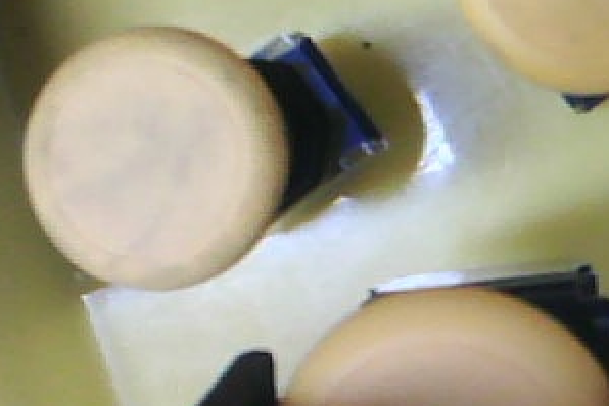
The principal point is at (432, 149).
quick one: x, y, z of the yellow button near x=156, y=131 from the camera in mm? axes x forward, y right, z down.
(143, -39, -3)

